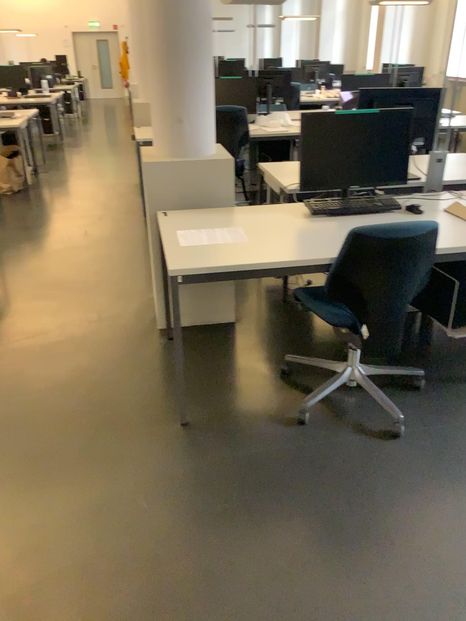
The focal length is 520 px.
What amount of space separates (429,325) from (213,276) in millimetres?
1422

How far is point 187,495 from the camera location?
1.88 meters

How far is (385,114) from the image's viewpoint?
255cm

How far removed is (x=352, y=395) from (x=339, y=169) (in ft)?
3.55

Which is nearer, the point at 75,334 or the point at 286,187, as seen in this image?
the point at 75,334

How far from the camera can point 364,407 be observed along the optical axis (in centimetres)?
234

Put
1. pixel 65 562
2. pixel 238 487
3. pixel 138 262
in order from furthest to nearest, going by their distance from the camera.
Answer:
pixel 138 262, pixel 238 487, pixel 65 562

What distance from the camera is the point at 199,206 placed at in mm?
2709

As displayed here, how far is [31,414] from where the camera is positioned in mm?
2314

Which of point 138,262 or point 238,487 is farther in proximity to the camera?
point 138,262

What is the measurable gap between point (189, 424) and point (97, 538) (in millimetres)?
643

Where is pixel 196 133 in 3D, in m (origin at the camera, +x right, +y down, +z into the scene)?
(-0.18, -0.88, 2.67)

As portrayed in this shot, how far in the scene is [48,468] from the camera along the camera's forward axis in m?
2.01

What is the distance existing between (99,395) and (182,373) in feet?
1.34

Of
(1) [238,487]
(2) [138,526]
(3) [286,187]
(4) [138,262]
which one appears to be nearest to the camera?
(2) [138,526]

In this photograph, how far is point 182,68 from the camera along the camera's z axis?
2.52 m

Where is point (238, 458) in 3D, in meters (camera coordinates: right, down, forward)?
(0.02, 0.61, 2.05)

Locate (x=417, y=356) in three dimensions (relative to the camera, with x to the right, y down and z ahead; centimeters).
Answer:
(94, 27, 262)

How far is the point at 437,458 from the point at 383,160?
4.63 ft

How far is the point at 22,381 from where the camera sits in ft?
8.40

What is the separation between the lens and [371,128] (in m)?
2.48

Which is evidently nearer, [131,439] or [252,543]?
[252,543]

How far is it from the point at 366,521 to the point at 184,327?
153 centimetres
